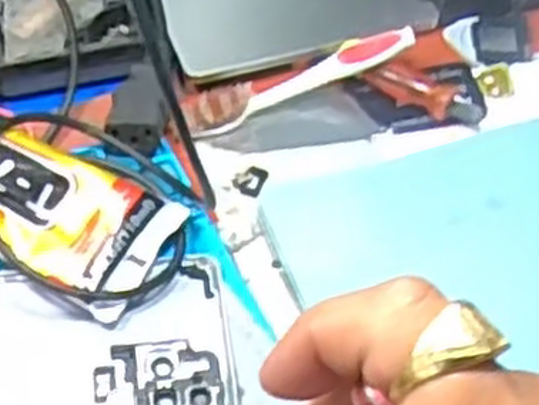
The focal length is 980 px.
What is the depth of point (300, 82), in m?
0.405
